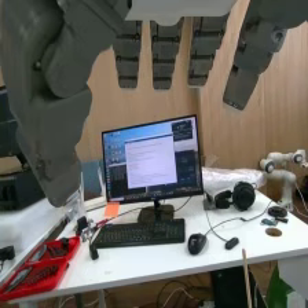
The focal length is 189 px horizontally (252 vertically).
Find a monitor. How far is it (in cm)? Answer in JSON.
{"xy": [153, 161], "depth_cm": 103.5}
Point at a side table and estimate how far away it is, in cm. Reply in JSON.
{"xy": [144, 264], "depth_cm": 72.2}
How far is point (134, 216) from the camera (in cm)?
108.9
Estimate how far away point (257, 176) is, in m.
1.105
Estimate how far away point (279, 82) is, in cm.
242.1
